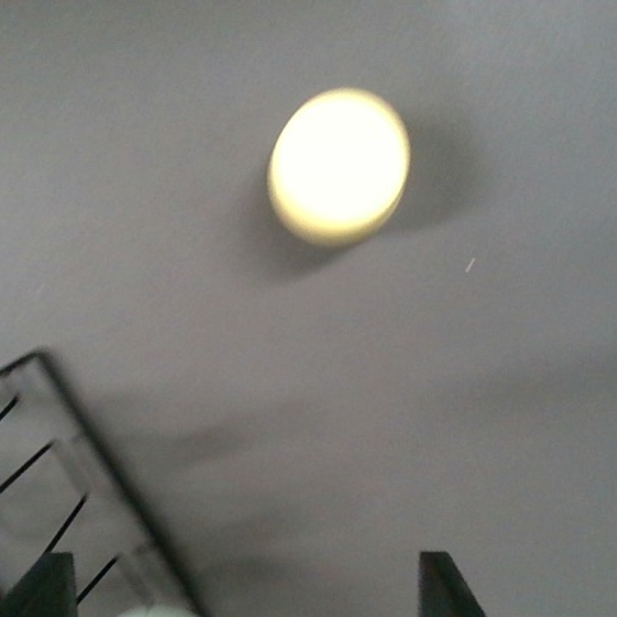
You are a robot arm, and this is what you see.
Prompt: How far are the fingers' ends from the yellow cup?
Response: Approximately 6.7 inches.

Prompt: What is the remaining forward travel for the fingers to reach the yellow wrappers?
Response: I can't tell, because I don't see any yellow wrappers.

